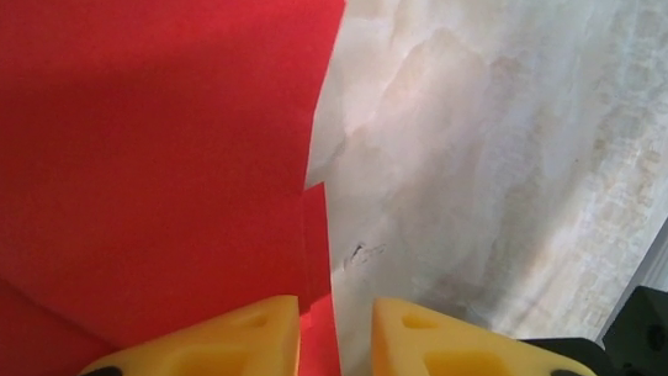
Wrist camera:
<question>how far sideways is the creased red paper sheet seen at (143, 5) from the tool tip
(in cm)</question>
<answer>Lining my fingers up with the creased red paper sheet seen at (143, 5) takes a sideways move of 2.4cm left.</answer>
